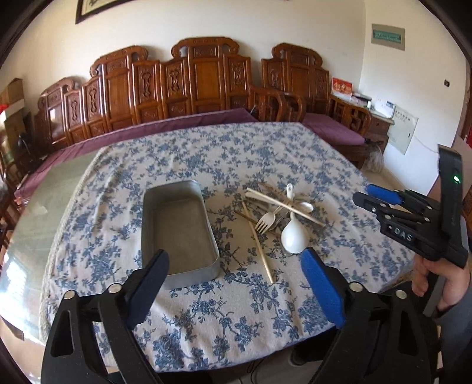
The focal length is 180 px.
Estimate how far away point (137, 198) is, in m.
0.414
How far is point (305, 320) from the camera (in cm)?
22.4
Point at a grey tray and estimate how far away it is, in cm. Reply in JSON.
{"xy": [176, 224], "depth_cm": 36.0}
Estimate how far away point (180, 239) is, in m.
0.336
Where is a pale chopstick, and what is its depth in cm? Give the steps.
Location: (264, 198)
Opposite edges: (249, 192), (314, 218)
Size in the image = √((314 − 249)² + (218 − 192)²) = 70 px
Physical size ≈ 15.8 cm
Distance from the camera = focal length × physical size / size in the image = 180 × 15.8 / 70 = 40.6 cm
